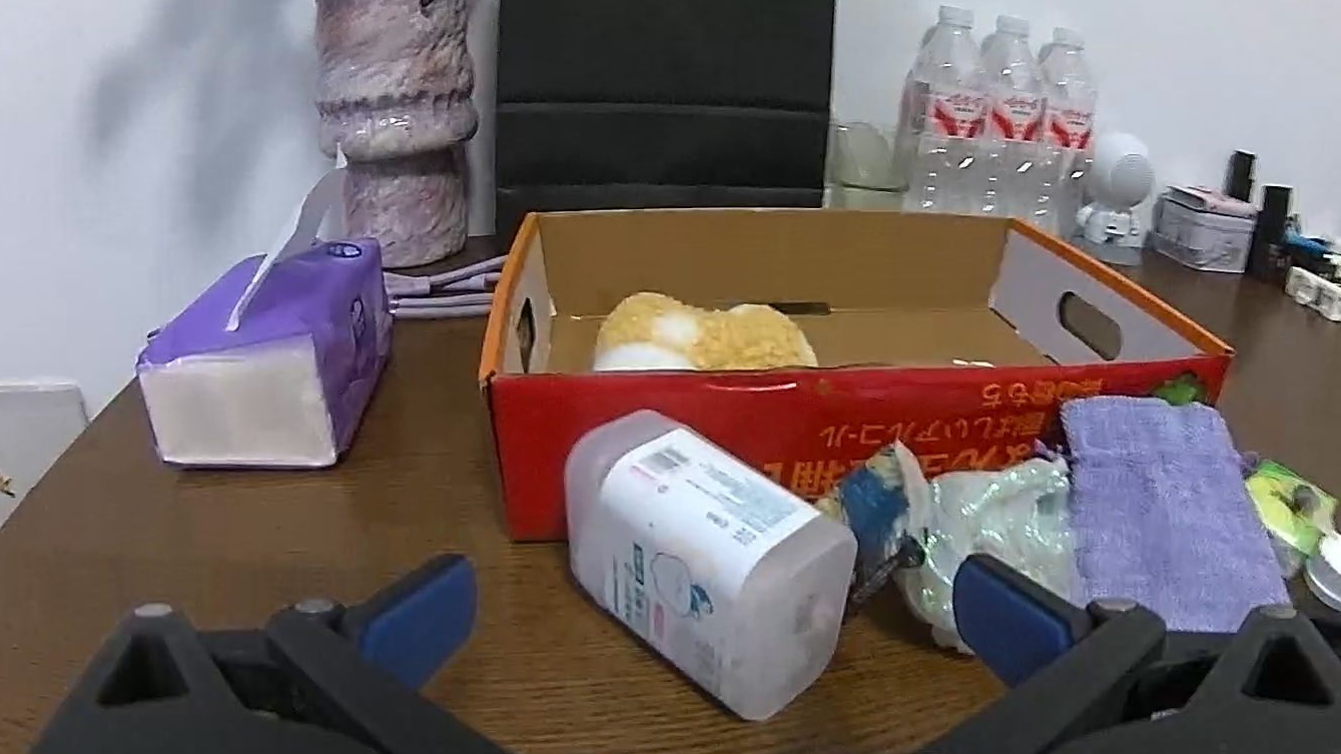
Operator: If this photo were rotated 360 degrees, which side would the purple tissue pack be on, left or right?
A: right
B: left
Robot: B
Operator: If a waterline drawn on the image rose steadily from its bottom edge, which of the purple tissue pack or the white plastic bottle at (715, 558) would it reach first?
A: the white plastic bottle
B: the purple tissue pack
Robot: A
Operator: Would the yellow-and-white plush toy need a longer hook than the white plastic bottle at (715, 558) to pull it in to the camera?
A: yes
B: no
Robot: A
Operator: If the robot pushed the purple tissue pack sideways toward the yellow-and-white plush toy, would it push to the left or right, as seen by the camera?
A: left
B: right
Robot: B
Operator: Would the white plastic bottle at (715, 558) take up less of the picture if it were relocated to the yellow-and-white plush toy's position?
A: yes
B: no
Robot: A
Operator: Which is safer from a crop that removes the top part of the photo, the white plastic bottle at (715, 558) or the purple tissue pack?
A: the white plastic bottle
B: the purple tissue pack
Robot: A
